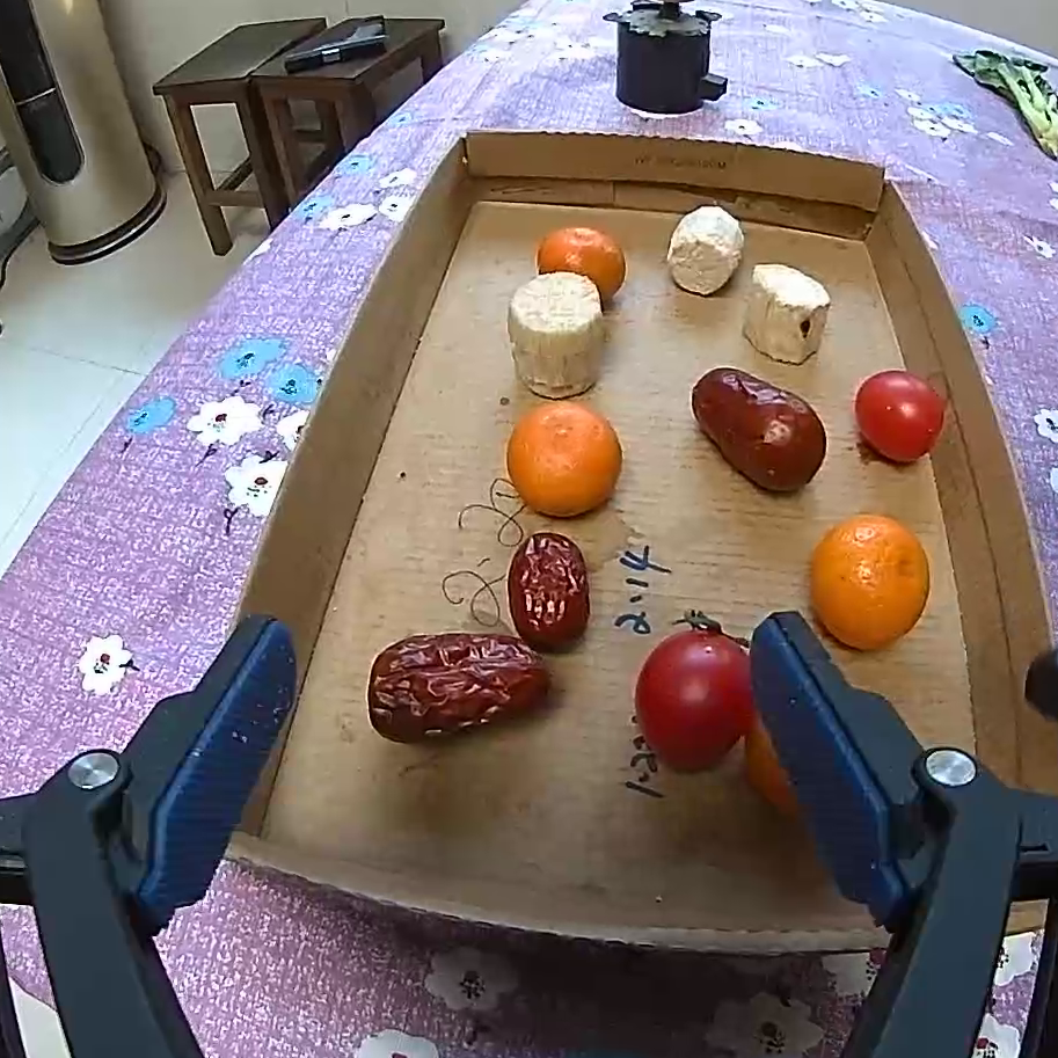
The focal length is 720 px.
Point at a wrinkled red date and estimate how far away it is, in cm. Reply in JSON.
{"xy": [430, 685], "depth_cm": 15.9}
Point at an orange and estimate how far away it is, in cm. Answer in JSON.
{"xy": [868, 575], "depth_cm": 16.6}
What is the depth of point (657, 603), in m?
0.195
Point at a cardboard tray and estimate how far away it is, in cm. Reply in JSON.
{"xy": [540, 821], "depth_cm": 15.9}
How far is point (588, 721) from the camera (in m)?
0.175
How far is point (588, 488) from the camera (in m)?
0.202
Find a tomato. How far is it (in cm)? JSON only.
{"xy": [694, 706], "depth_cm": 15.1}
